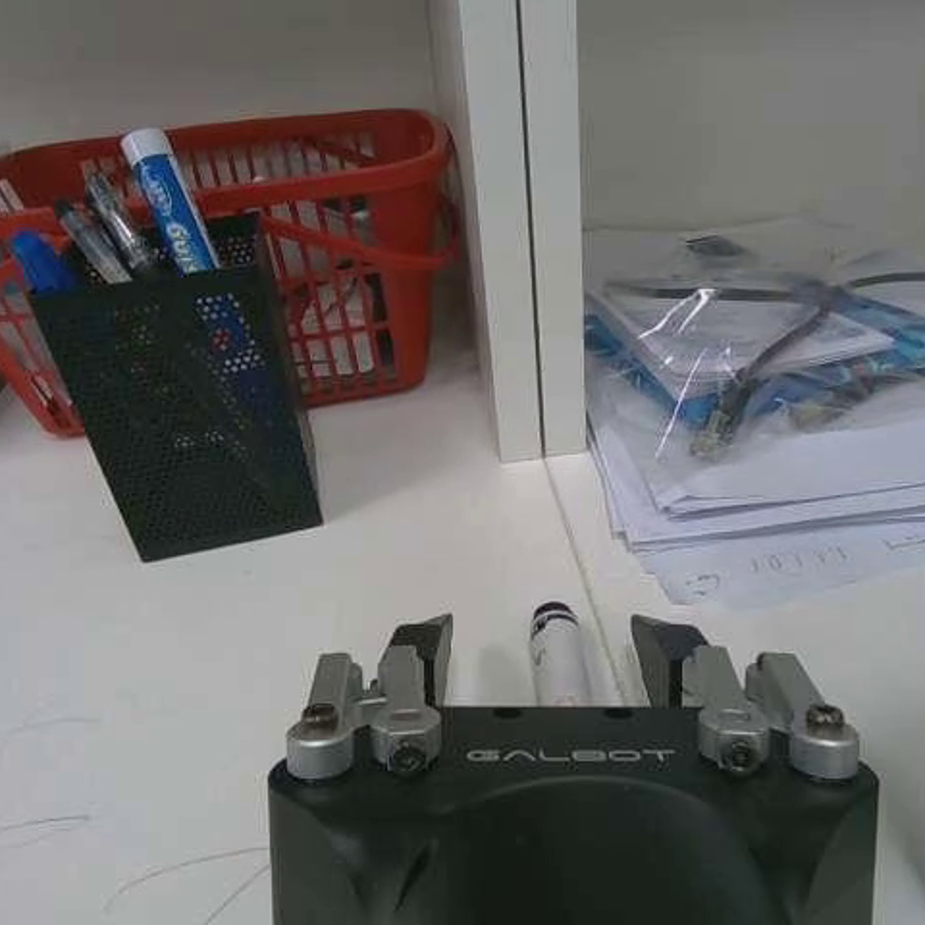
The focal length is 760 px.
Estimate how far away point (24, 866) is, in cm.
19.6
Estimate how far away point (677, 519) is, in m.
0.28
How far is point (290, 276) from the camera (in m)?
0.34
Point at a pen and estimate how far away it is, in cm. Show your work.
Position in the image: (557, 652)
Edges: (530, 658), (585, 651)
Size in pixels = √((585 - 530)² + (658 - 651)²) = 55 px
Physical size ≈ 1.7 cm
Distance = focal length × physical size / size in pixels = 760 × 1.7 / 55 = 23.5 cm
